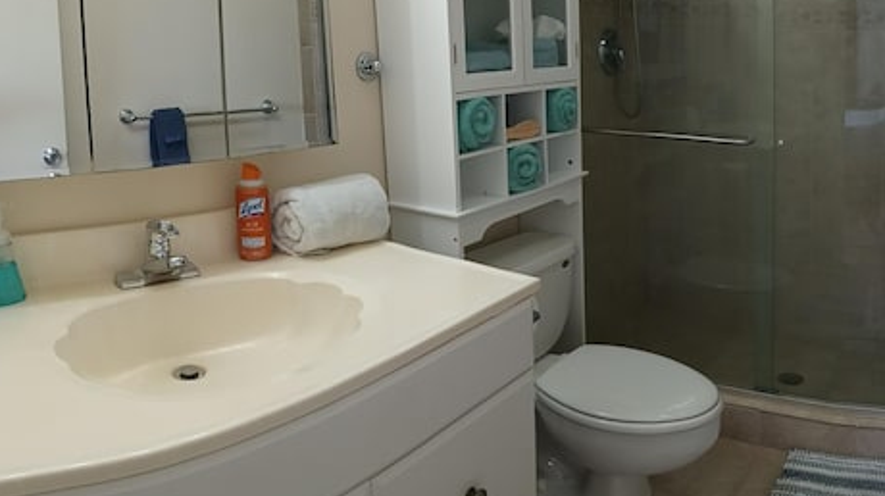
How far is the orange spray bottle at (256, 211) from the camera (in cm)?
164.9
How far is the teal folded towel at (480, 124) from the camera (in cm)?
184.8
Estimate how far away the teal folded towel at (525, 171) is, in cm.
203.5
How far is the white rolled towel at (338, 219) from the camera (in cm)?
168.0
